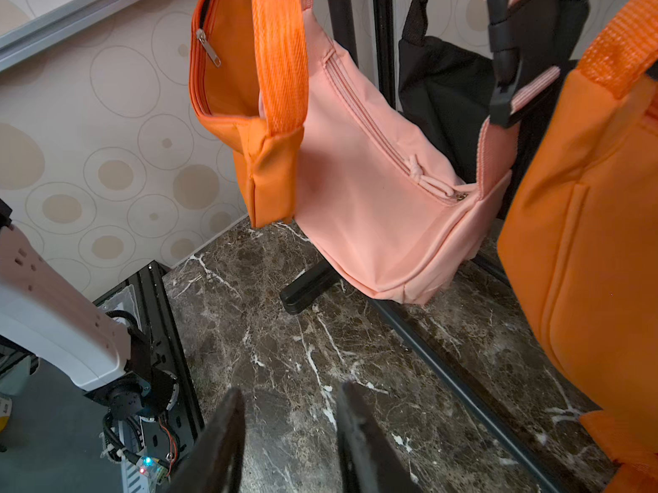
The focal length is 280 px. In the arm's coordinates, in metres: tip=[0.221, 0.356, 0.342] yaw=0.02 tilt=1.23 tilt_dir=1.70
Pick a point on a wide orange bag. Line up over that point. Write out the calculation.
Wide orange bag: pixel (599, 236)
Going straight down, the gripper lands at: (375, 485)
Error right in the image ≈ 0.144 m
Error up in the image ≈ 0.068 m
Image right, in the arm's axes = (cos(yaw), sin(yaw)) = (cos(0.02), sin(0.02)) = (1.000, 0.020)
Image up, in the arm's axes = (-sin(yaw), cos(yaw)) = (-0.020, 1.000)
Move = error right × image right + error up × image up = 0.144 × (1.000, 0.020) + 0.068 × (-0.020, 1.000) = (0.143, 0.071) m
Target = tip + move = (0.221, 0.356) + (0.143, 0.071) = (0.364, 0.427) m
Distance to move = √(0.143² + 0.071²) = 0.160 m
Lined up to begin with (within 0.02 m)? 0.160 ≥ 0.02, so no
